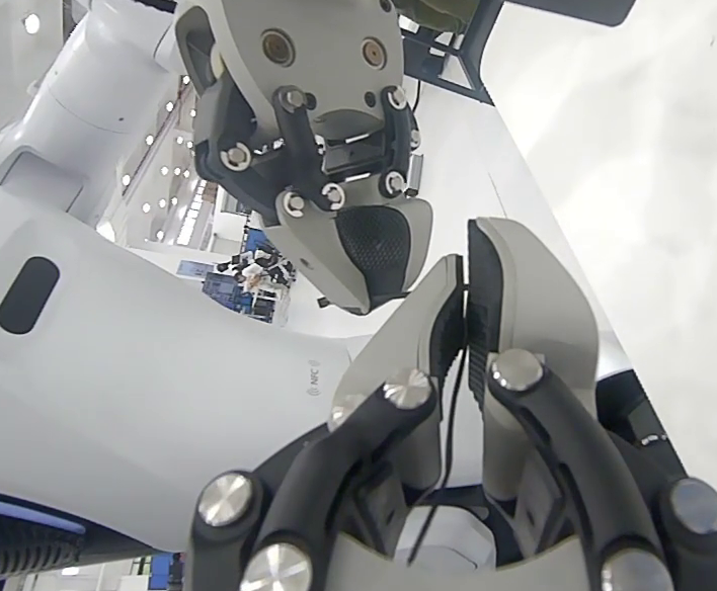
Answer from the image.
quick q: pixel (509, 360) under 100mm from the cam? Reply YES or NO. YES
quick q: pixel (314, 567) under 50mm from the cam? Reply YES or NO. NO
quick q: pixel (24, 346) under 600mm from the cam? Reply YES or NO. YES
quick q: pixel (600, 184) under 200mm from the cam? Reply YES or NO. NO
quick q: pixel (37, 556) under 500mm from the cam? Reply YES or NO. YES
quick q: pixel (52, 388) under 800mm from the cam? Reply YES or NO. YES
